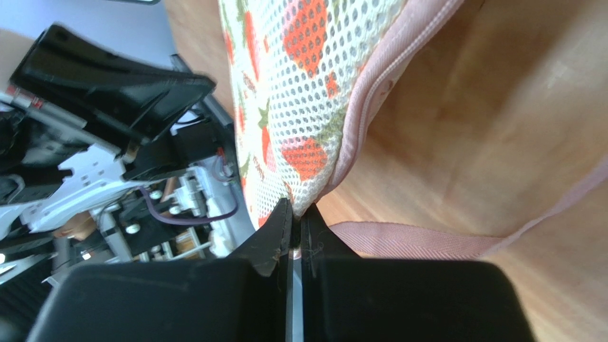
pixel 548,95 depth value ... 9.3 centimeters
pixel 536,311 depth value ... 12.3 centimeters
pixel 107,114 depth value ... 24.2 centimeters
